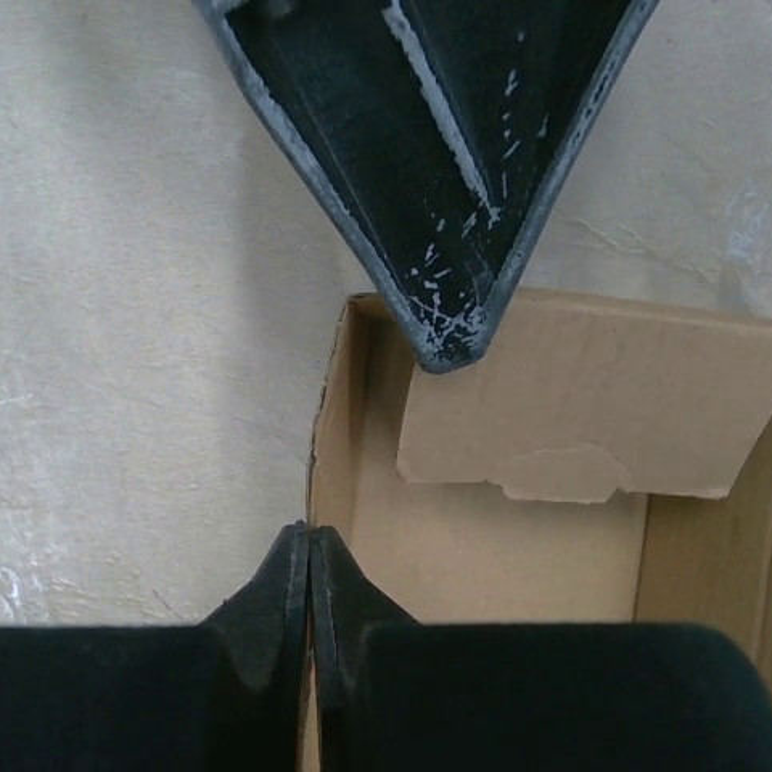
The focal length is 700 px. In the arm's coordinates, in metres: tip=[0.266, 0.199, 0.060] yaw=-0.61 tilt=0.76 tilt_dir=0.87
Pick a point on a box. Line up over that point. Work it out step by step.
Box: at (502, 539)
Where the gripper would land: (298, 476)
Offset right in the image ~ 0.060 m
Offset up in the image ~ -0.019 m
Image right, in the arm's axes = (cos(yaw), sin(yaw)) = (cos(-0.61), sin(-0.61)) = (0.820, -0.573)
Image up, in the arm's axes = (-sin(yaw), cos(yaw)) = (0.573, 0.820)
Move = offset right * image right + offset up * image up = 0.060 * (0.820, -0.573) + (-0.019) * (0.573, 0.820) = (0.038, -0.050) m
Target = tip + move = (0.266, 0.199) + (0.038, -0.050) = (0.304, 0.149) m
Length of the move = sqrt(0.038**2 + (-0.050)**2) = 0.063 m
Lined up before moving (within 0.02 m)? 0.063 >= 0.02, so no
